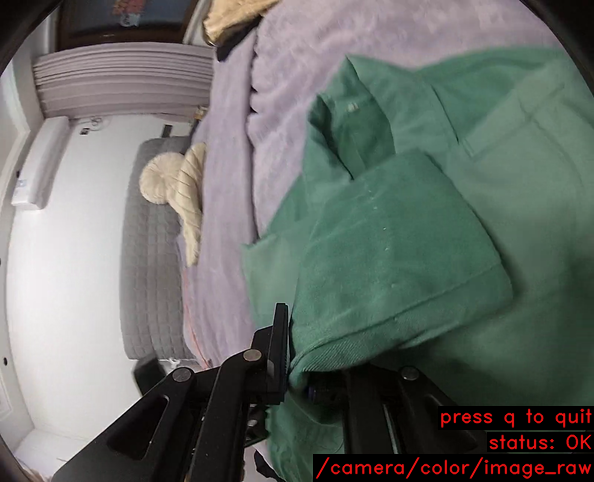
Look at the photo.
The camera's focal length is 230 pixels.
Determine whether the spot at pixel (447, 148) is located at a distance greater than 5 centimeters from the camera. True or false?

True.

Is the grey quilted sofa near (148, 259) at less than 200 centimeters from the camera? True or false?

True.

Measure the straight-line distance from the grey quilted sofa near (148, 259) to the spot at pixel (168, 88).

About 154 centimeters.

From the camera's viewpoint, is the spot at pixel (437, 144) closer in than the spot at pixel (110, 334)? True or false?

True.

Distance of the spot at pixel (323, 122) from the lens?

About 22 centimeters.

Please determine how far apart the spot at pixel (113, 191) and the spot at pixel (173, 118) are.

About 98 centimeters.

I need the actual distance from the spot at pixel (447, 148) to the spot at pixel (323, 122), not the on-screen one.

About 14 centimeters.

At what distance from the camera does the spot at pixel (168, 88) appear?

About 143 centimeters.

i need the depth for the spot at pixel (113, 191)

About 144 centimeters.

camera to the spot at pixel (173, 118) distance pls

About 182 centimeters.

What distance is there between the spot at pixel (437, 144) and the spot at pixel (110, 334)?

About 195 centimeters.

